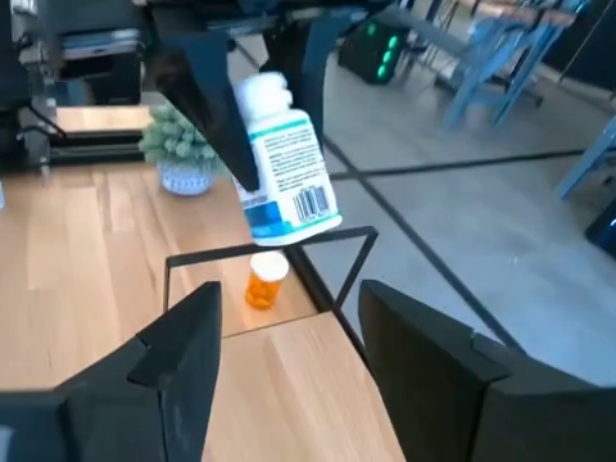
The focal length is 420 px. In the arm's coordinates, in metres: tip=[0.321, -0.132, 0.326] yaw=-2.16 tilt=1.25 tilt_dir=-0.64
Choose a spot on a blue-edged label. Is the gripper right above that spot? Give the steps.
Blue-edged label: at (280, 167)
Where the gripper would land: below the picture
Gap right in the picture ≈ 0.003 m
Gap up in the picture ≈ 0.103 m
Picture right, in the arm's axes = (cos(yaw), sin(yaw)) = (cos(-2.16), sin(-2.16)) = (-0.556, -0.831)
Picture up, in the arm's axes = (-sin(yaw), cos(yaw)) = (0.831, -0.556)
Move = gap right * picture right + gap up * picture up = 0.003 * (-0.556, -0.831) + 0.103 * (0.831, -0.556) = (0.084, -0.060) m
Target = tip + move = (0.321, -0.132) + (0.084, -0.060) = (0.405, -0.192) m
Distance to move = sqrt(0.084^2 + (-0.060)^2) = 0.103 m
Lined up (within 0.02 m)? 0.103 >= 0.02, so no
